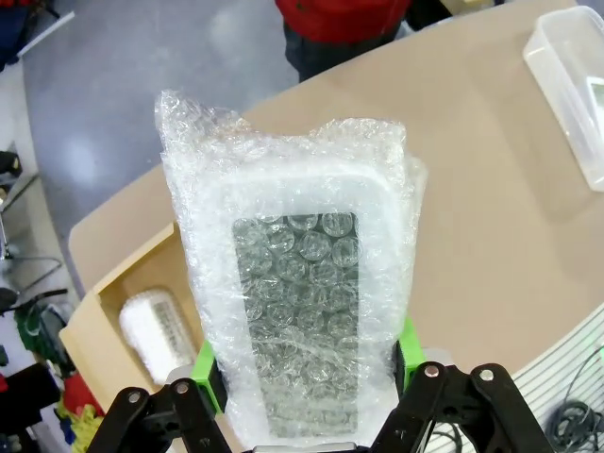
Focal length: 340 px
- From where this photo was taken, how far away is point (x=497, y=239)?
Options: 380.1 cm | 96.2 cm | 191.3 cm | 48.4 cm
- 48.4 cm
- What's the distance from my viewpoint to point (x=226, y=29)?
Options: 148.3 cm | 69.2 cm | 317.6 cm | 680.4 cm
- 148.3 cm
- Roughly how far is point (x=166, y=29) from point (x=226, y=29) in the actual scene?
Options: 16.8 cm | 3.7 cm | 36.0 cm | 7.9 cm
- 36.0 cm
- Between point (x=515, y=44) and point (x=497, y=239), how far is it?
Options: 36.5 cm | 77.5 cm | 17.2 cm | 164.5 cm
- 36.5 cm
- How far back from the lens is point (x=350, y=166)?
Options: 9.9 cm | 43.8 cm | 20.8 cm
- 9.9 cm
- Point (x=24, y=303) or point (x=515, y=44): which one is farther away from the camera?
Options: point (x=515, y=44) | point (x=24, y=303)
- point (x=24, y=303)
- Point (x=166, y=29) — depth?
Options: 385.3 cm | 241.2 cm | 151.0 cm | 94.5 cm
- 151.0 cm
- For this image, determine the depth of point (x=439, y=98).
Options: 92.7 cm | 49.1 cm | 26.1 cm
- 49.1 cm
